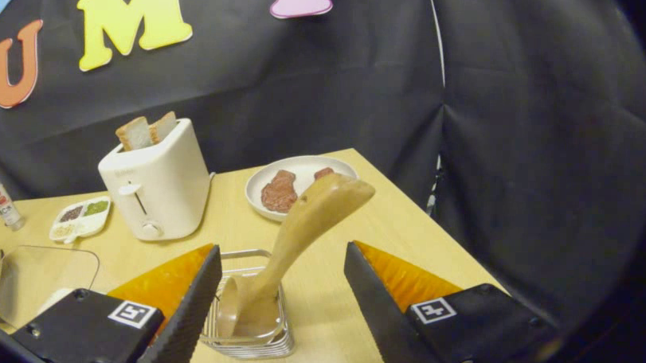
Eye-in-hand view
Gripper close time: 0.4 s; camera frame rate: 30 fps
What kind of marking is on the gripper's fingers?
Each finger has a square black-and-white marker on it.

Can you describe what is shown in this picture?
A gripper with orange pads is around a wooden utensil standing in a wire holder on a light wooden table, with a white toaster holding bread and a plate of brown, meat-like pieces behind it, in front of a black cloth.

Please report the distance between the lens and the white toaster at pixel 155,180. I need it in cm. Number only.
29.6

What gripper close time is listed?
0.4 s

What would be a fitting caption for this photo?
A gripper reaches toward a wooden utensil on a kitchen-style tabletop.

